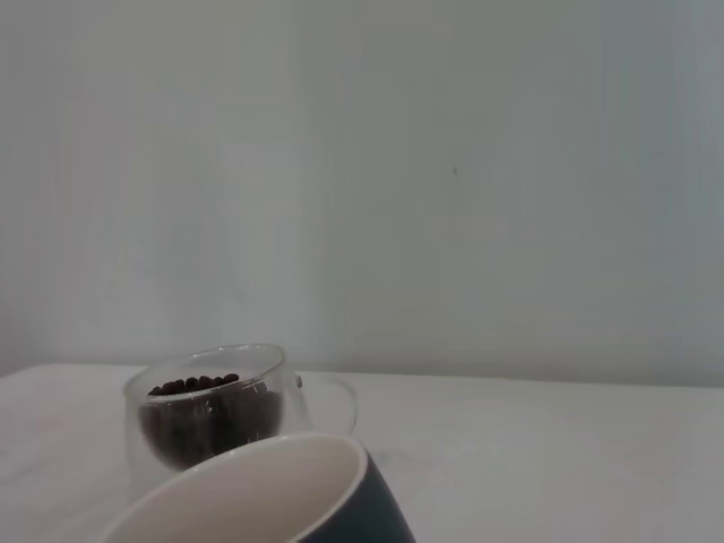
The z-distance from the camera to point 431,385 is fifty-one centimetres.
From the viewpoint, point 291,322 is farther than point 572,458 by approximately eighteen centimetres.
Of point 128,329 and point 414,373, the more remote from the camera is point 128,329.
Measured point to point, point 291,322 and point 278,145 are fifteen centimetres apart.
A string stretched from point 575,393 to point 572,458 would measure nine centimetres.
